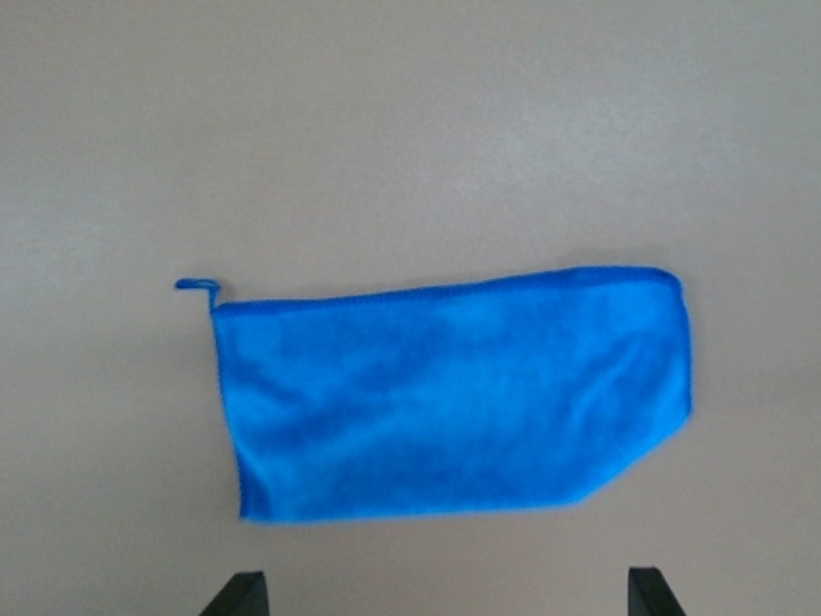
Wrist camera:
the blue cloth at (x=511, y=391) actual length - 0.296m.
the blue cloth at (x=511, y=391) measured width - 0.151m.
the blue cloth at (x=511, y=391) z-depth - 0.391m.
